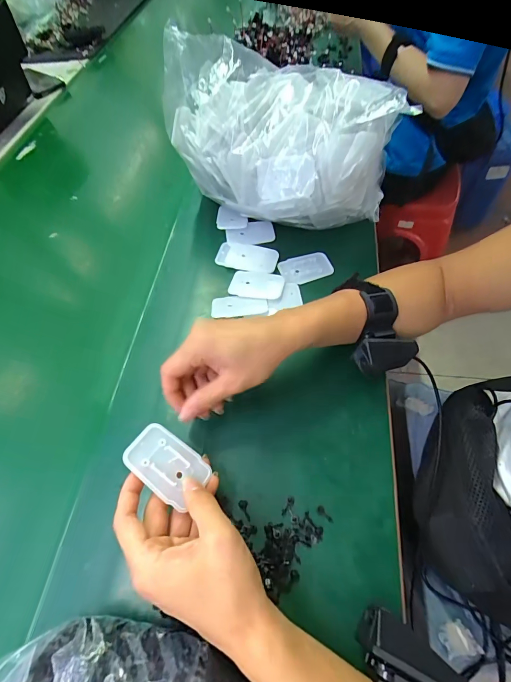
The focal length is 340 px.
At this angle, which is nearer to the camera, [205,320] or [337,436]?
[205,320]

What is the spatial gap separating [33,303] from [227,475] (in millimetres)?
883

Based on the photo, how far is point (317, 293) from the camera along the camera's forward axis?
17.49 inches

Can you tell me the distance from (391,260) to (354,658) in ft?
4.437

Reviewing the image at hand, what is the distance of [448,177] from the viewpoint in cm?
88.8

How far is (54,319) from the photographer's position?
39.35 inches

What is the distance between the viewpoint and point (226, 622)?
0.681ft

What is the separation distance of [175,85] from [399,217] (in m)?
0.743

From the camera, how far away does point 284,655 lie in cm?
20.6

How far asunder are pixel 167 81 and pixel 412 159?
0.619 m

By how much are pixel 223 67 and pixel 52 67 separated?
0.681m

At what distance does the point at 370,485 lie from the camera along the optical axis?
1.060 ft

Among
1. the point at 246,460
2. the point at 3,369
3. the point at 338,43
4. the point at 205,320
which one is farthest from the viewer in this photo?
the point at 3,369

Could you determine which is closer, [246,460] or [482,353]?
[246,460]

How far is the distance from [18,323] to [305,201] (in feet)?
2.997

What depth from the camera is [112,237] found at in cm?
88.6

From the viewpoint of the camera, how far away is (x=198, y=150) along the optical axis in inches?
16.13

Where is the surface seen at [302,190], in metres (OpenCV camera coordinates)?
(0.053, -0.171, 0.382)

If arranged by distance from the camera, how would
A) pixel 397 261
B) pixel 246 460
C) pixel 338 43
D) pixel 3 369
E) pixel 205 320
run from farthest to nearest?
pixel 397 261, pixel 3 369, pixel 338 43, pixel 246 460, pixel 205 320

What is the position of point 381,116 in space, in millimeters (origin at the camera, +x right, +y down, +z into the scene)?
(124, -220, 329)

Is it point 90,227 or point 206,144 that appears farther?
point 90,227

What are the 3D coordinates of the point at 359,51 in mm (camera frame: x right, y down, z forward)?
(235, -654, 759)

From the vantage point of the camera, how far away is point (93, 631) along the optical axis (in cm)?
23.7
